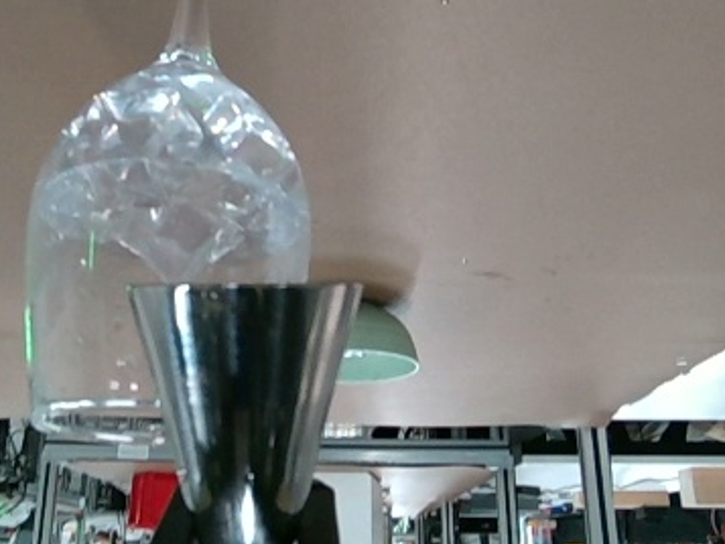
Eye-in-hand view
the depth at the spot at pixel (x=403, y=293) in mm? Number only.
718
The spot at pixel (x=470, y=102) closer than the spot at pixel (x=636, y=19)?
no
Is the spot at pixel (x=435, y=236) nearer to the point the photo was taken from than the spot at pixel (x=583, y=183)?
no
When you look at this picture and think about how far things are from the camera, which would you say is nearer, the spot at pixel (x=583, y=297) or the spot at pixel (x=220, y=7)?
spot at pixel (x=220, y=7)
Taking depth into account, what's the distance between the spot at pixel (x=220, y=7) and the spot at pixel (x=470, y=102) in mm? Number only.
144
